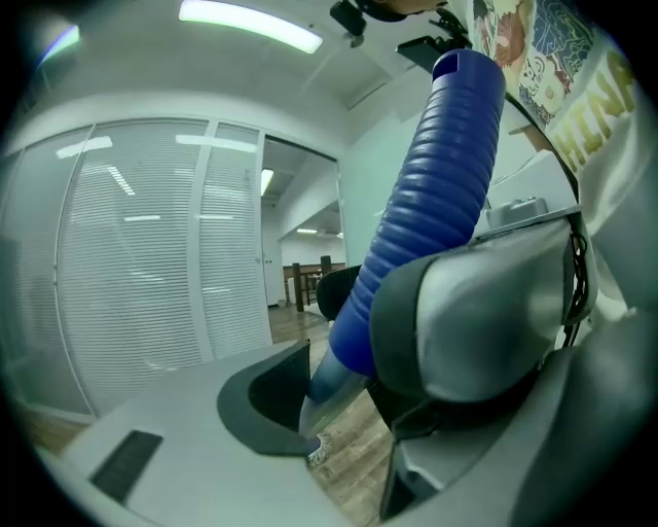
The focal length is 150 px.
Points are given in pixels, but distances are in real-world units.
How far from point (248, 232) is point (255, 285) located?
408 millimetres

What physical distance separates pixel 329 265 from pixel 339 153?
183.1cm

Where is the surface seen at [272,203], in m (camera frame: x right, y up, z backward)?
(-2.055, 2.046, -4.843)

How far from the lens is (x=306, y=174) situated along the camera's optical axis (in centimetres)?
320.8

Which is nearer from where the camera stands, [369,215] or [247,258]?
[247,258]

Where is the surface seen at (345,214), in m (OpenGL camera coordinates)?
(0.134, 0.546, -1.670)

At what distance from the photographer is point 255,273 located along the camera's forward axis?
3.566ft

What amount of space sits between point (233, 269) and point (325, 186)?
233.9cm

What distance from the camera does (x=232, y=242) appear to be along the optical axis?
3.283ft

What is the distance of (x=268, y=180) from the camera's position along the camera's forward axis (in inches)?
112.22

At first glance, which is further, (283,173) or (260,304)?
(283,173)

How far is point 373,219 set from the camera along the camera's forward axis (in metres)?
1.374

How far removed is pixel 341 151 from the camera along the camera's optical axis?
1734mm

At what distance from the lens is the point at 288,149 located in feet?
9.216

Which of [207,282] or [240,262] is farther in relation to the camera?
[240,262]

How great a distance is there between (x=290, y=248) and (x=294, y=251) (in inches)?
6.18

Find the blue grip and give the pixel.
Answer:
[432, 207]

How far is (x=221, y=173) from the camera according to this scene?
94.8 cm
